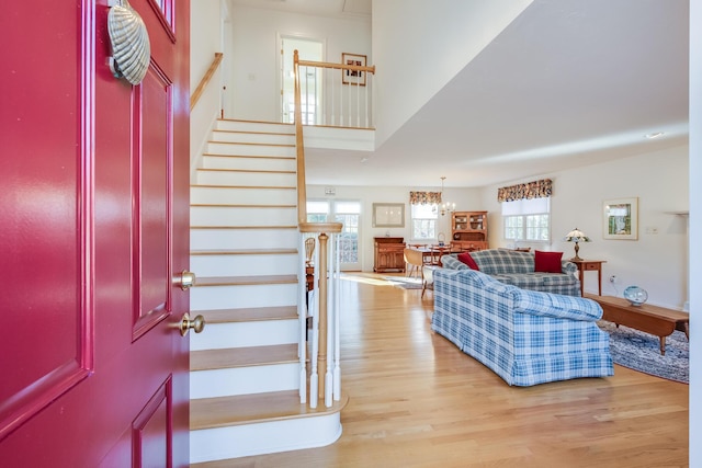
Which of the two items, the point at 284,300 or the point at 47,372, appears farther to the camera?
the point at 284,300

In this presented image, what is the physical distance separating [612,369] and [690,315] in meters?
2.28

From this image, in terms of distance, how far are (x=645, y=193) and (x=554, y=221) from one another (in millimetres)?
1831

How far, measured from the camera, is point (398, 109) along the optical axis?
3836 millimetres

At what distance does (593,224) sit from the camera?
594 cm

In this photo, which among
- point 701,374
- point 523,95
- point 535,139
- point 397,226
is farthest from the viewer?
point 397,226

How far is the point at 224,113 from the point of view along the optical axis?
5.39 metres

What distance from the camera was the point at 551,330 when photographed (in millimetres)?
2512

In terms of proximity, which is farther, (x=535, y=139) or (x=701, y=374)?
(x=535, y=139)

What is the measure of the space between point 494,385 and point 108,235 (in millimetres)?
2748

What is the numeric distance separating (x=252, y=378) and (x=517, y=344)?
192cm

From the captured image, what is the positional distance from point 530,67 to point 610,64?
53cm

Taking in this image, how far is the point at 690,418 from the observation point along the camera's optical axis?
0.92m

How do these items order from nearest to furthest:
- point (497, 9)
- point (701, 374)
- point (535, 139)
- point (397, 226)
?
1. point (701, 374)
2. point (497, 9)
3. point (535, 139)
4. point (397, 226)

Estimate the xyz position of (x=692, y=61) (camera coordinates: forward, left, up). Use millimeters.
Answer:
(913, -956, 482)

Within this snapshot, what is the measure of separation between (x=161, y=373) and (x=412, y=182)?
26.6 ft

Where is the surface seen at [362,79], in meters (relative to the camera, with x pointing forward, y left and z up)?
(6.39, -0.23, 3.03)

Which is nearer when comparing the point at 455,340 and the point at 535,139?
the point at 455,340

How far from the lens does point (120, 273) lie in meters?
0.59

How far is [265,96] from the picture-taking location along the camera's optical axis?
6238 millimetres

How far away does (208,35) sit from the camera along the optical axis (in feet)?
13.3

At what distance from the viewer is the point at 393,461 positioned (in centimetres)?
171

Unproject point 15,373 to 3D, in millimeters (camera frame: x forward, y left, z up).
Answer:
(358, 367, -153)
